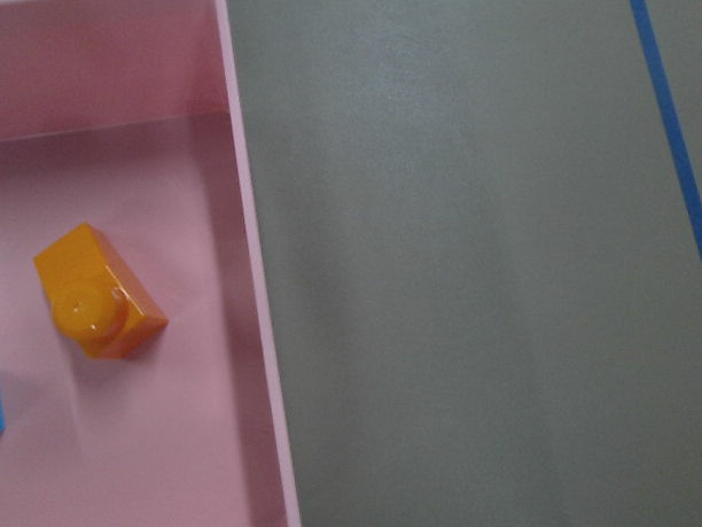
How far is the surface at column 671, row 141 from where the picture was taken? Measure in inches. Digits only. -> 12.4
Depth of the surface at column 278, row 194 from the viewer? Measure in inches. Digits only. -> 11.7
Guess how far the surface at column 256, row 426 is from the lens. Measure in inches. Digits only. -> 10.8
Tell me how far into the scene the surface at column 350, row 85 sits, measured from the camera. Measure in inches. Digits only. -> 12.2
Could you estimate how far the surface at column 223, row 233 is from the camera? Measure in inches. Digits only. -> 11.4
For this image, determine the depth of the surface at column 335, row 417. Measure in inches. Digits only. -> 11.0
Depth estimate for the surface at column 390, row 356, please. Measure in inches. Digits only. -> 11.3
